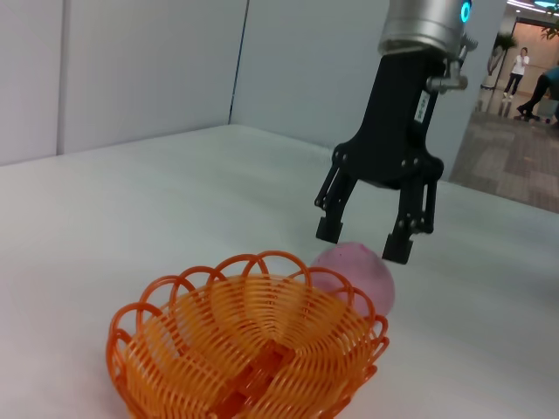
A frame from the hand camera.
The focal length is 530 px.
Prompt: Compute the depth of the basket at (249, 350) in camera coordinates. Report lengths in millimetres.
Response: I'd estimate 296 millimetres.

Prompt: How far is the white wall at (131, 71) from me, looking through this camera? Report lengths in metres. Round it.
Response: About 0.64 metres from the camera.

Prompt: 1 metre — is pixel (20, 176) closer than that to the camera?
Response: Yes

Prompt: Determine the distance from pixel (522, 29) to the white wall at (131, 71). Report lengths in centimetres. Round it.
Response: About 355 centimetres apart.

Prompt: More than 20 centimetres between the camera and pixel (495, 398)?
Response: Yes

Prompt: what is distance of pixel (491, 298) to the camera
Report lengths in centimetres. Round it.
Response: It's about 46 centimetres away.

